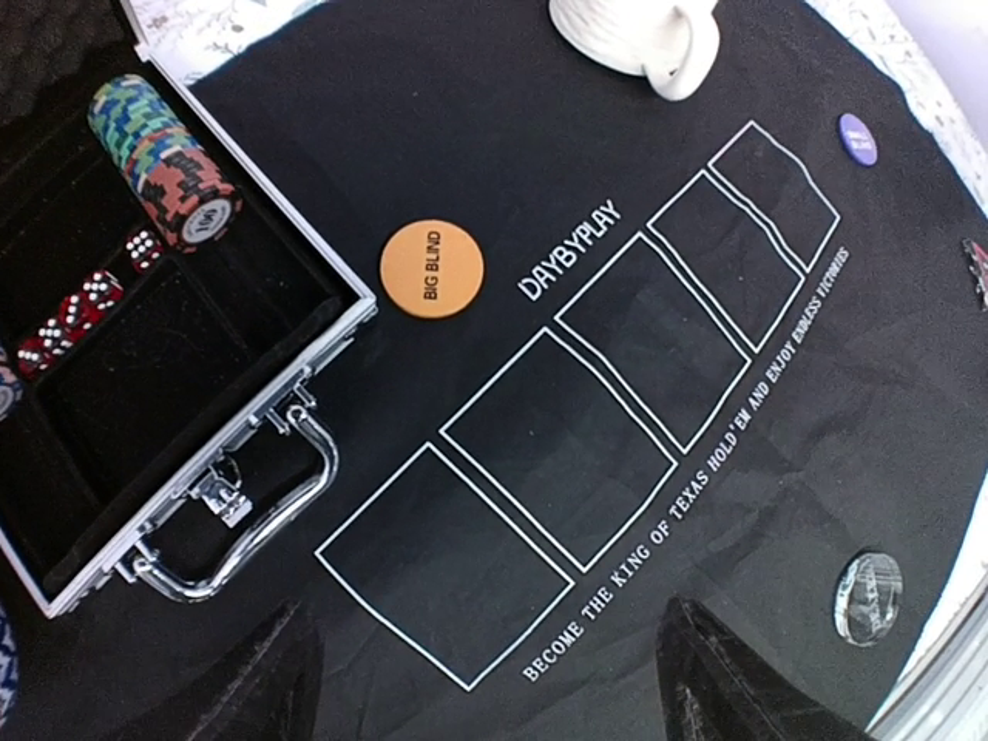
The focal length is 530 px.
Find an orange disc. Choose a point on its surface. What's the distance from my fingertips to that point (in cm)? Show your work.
Where the fingertips would meet: pixel (491, 630), depth ≈ 9.4 cm
Orange disc: pixel (429, 261), depth ≈ 24.3 cm
Forward = object depth - fingertip depth = 24.3 - 9.4 = 14.9 cm
Right of the fingertips ≈ -2.8 cm
Down from the fingertips ≈ -10.0 cm
Distance = √(forward² + right² + down²) = √(14.9² + (-2.8)² + (-10.0)²) = 18.2 cm
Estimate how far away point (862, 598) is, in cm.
24.9
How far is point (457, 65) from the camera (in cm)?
27.5
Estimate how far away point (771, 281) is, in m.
0.281
